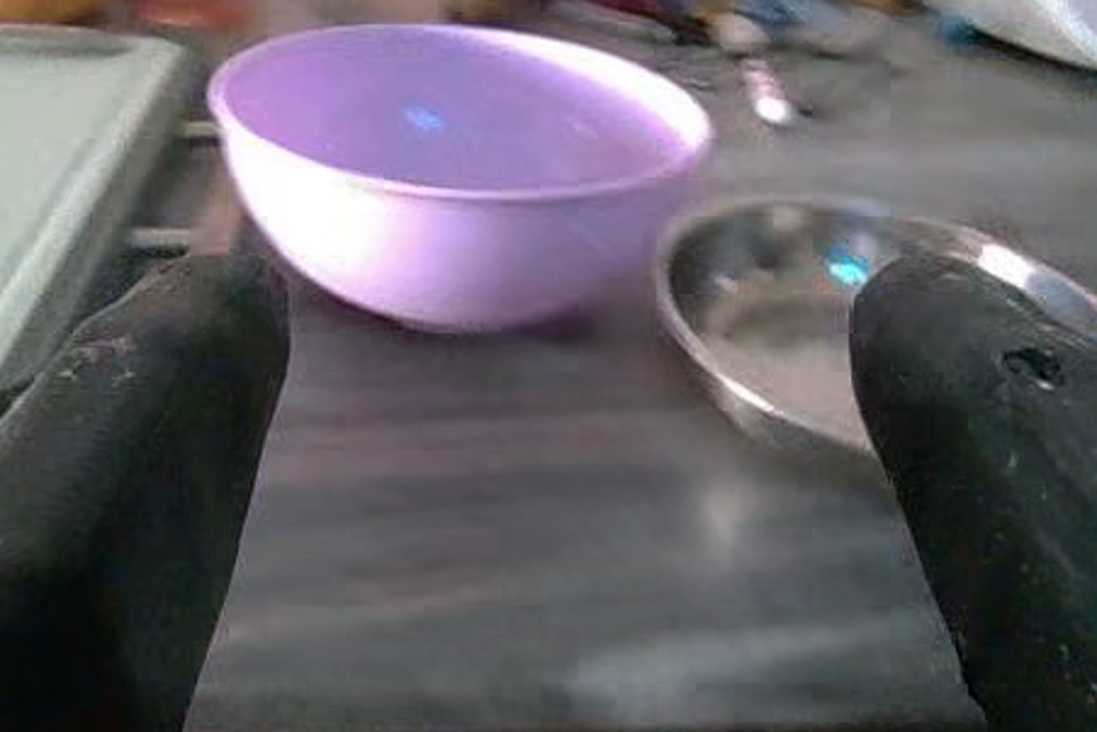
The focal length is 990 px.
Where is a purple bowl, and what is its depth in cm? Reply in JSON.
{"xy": [453, 159], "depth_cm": 32.3}
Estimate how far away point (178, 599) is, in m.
0.071
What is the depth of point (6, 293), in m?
0.242
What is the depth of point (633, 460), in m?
0.239
